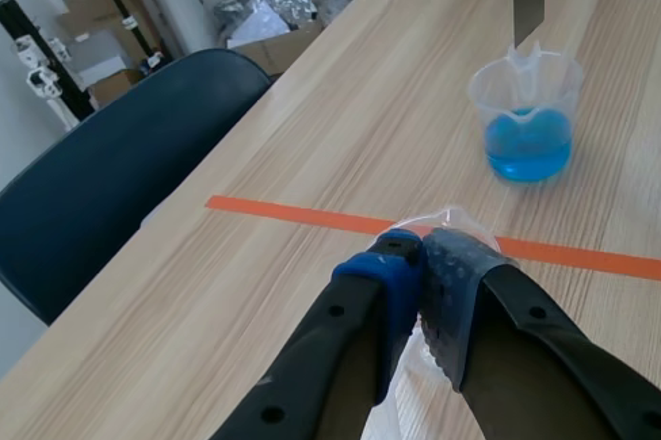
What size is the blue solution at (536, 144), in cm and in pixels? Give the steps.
True span ~ 7.3 cm
Edges: (486, 149), (571, 142)
Apparent span = sqrt((571 - 486)**2 + (149 - 142)**2) = 85 px
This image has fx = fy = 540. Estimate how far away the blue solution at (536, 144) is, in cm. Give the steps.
Depth = focal length * true span / apparent span = 540 * 7.3 / 85 = 46.4 cm
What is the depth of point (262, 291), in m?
0.485
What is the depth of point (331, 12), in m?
2.343
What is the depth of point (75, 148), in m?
0.644
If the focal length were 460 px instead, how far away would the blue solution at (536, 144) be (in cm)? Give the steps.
Depth = focal length * true span / apparent span = 460 * 7.3 / 85 = 39.5 cm
